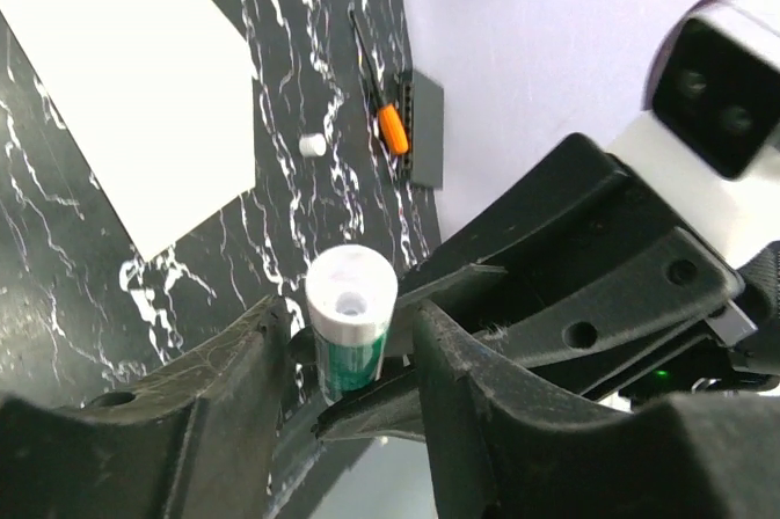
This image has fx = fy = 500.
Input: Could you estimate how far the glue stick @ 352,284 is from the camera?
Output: 0.112 metres
